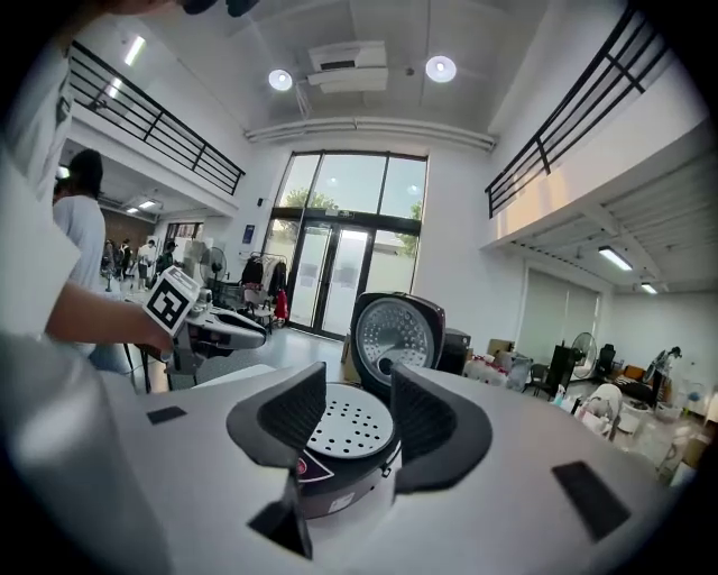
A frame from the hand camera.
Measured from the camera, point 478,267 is 2.78 m away.
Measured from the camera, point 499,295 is 2.69 m away.
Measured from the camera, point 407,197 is 3.36 m away.
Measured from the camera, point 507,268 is 2.68 m away.
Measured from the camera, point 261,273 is 3.16 m away.
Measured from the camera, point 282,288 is 3.31 m away.
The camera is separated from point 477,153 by 2.85 m.
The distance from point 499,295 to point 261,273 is 4.67 m.
